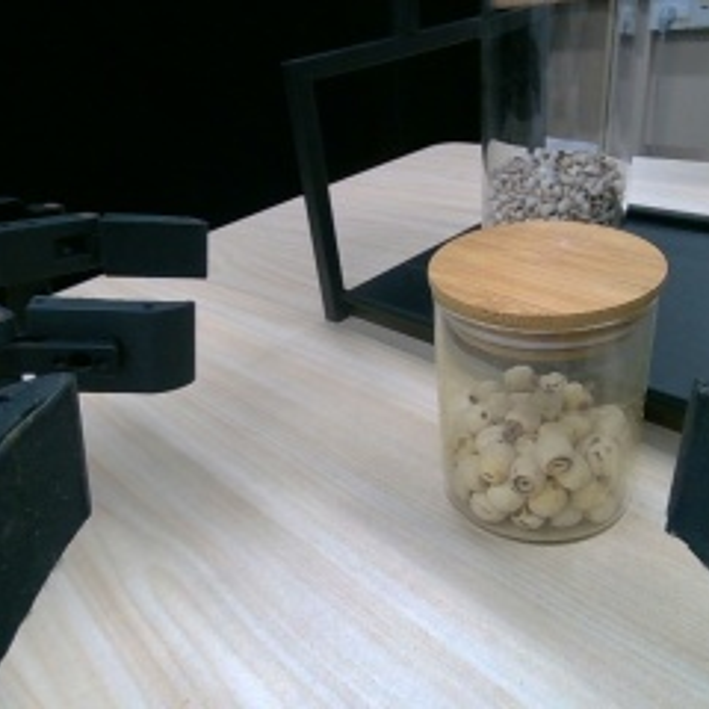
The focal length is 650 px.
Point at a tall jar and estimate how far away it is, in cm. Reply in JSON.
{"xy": [553, 149], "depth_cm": 27.8}
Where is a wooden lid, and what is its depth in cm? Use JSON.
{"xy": [547, 276], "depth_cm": 19.5}
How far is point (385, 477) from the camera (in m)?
0.243
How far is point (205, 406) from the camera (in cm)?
30.4
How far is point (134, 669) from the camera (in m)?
0.185
